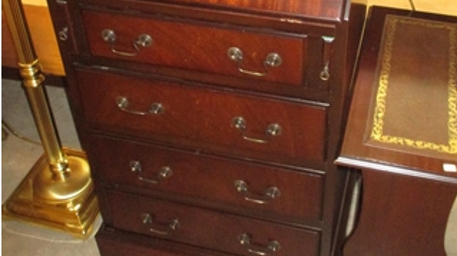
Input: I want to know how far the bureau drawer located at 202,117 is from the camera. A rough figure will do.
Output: 142 centimeters.
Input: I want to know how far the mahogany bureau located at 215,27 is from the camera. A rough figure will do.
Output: 130 centimeters.
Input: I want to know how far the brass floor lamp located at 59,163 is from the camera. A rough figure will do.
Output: 189 centimeters.
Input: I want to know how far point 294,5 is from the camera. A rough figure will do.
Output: 124 centimeters.
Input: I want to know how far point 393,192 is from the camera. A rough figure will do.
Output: 138 centimeters.
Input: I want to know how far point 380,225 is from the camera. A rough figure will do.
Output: 143 centimeters.
